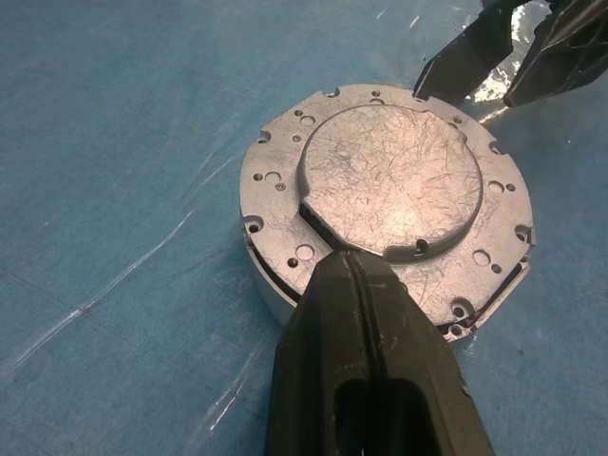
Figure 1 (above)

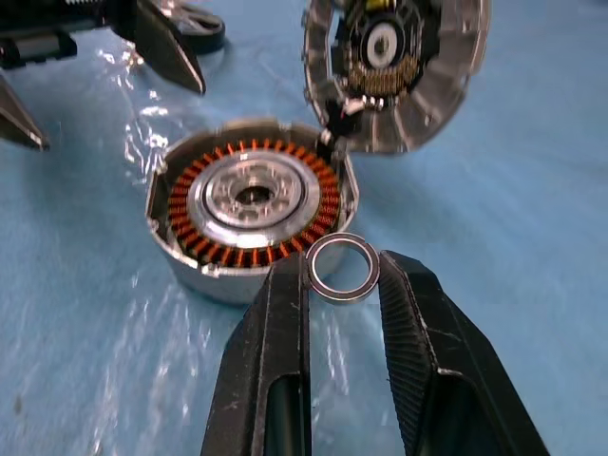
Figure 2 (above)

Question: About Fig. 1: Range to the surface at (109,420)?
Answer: roughly 11.0 centimetres

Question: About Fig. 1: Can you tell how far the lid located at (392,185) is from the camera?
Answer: roughly 11.4 centimetres

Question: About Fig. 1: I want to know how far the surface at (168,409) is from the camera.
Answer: roughly 11.2 centimetres

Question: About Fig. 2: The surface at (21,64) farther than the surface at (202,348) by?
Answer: roughly 2.9 centimetres

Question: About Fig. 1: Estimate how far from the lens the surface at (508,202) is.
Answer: roughly 11.8 centimetres

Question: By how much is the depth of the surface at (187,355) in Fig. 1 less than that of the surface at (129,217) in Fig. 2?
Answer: 6.9 centimetres

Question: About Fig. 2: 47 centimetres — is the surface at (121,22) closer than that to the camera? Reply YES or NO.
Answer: YES

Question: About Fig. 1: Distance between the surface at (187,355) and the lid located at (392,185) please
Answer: roughly 8.6 centimetres

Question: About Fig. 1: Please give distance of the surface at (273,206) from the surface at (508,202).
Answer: roughly 7.4 centimetres

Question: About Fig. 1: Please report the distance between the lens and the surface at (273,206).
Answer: roughly 11.5 centimetres

